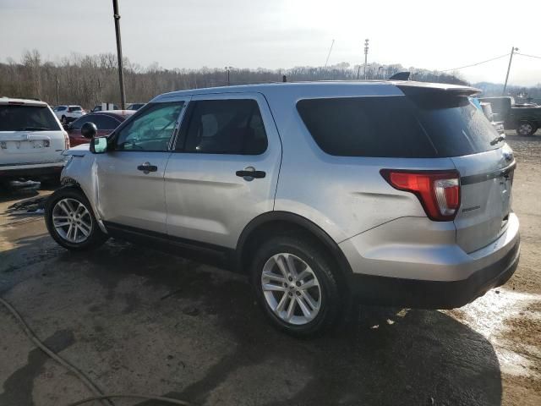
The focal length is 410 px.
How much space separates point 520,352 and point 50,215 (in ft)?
15.9

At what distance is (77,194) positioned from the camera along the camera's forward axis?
181 inches

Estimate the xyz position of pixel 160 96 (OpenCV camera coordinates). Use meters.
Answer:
(-1.07, -1.03, 3.95)

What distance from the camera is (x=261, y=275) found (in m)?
3.15

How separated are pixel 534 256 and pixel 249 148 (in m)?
3.68

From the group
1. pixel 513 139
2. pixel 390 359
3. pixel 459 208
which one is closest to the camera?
pixel 459 208

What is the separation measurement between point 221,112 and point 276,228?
112 centimetres

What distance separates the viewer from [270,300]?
123 inches

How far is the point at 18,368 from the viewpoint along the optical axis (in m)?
2.68

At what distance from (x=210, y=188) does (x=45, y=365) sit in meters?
1.69

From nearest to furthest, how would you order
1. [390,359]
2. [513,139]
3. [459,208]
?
[459,208] < [390,359] < [513,139]

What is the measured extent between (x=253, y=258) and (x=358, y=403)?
4.38 feet

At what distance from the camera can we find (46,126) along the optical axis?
25.0ft

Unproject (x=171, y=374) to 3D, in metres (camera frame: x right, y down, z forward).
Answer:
(-0.65, 1.12, 2.66)

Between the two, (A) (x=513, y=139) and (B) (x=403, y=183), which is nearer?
(B) (x=403, y=183)

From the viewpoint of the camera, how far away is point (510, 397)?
244 cm

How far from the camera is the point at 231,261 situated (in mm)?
3342

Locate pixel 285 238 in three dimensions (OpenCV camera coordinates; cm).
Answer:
(11, 25, 295)

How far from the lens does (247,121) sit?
3.23 m

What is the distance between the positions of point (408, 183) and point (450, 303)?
785mm

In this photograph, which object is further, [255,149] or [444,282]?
[255,149]

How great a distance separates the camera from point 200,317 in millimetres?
3379
